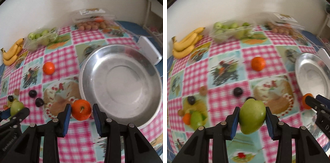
<question>Could you work out the distance between the dark plum @ column 238, row 92 and the metal bowl @ column 316, row 80 in m?</question>
<answer>0.276 metres or so.</answer>
<question>Could you work out the distance between the checked tabletop @ column 224, row 52 and the green apple @ column 252, row 116 in m?</question>
<answer>0.237 metres or so.</answer>
<question>Could you work out the distance between the surface at column 263, row 143 and the surface at column 298, row 130 in m?</question>
<answer>0.129 metres or so.</answer>
<question>Could you work out the distance between the surface at column 300, row 78 and the surface at column 242, row 58 in m?</question>
<answer>0.198 metres or so.</answer>
<question>Could you work out the distance between the surface at column 188, row 102 and the surface at column 190, row 95 in m?</question>
<answer>0.030 metres or so.</answer>
<question>checking depth order, the green apple @ column 252, row 116 or the metal bowl @ column 316, row 80 nearer the camera?</question>
<answer>The green apple is closer.</answer>
<question>How far is the checked tabletop @ column 224, row 52 from me, looking through this camera in m?</question>
<answer>Depth: 0.252 metres.</answer>
